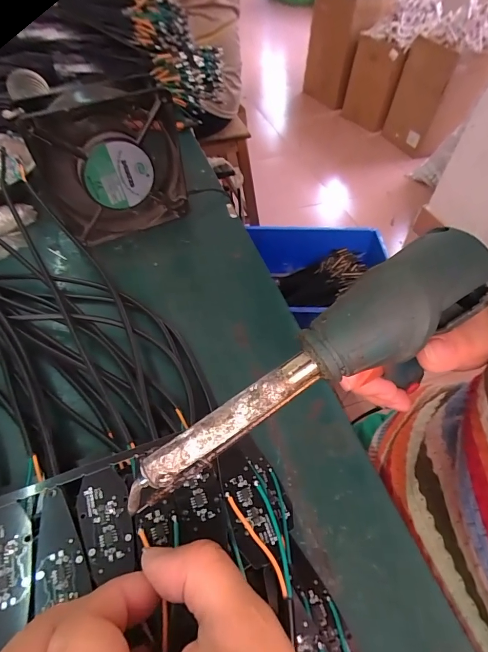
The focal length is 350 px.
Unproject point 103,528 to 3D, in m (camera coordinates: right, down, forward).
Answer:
(-0.064, 0.092, 0.160)

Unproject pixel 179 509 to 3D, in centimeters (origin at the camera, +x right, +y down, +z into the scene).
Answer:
(-3.1, 8.8, 16.8)

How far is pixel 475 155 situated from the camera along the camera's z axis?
129.1 centimetres

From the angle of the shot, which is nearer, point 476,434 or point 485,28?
point 476,434

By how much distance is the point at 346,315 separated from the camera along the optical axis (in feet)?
0.464

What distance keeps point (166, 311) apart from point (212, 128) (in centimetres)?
102.8

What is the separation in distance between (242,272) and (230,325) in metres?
0.058

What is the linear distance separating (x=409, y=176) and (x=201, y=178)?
2154 millimetres

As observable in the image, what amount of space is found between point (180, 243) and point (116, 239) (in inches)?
2.51

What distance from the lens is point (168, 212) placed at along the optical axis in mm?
362

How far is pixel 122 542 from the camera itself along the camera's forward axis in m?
0.158

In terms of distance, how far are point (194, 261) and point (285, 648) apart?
28.0 centimetres

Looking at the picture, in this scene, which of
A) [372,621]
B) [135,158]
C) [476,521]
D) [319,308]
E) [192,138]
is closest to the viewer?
[372,621]

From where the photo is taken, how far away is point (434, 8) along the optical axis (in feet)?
6.678

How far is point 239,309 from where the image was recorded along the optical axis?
0.300 m

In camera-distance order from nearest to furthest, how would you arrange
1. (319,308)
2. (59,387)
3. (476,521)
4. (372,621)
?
(372,621) < (476,521) < (59,387) < (319,308)

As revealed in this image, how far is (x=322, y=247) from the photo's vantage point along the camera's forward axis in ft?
4.502

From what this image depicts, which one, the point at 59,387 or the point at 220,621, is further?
the point at 59,387

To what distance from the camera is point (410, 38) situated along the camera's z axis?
206.9 centimetres

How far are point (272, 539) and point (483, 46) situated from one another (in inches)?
101.25

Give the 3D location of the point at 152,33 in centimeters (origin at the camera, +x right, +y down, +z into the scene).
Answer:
(-13.2, -42.2, 50.5)

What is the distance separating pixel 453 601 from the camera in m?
0.225

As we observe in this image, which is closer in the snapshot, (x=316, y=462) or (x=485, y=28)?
(x=316, y=462)
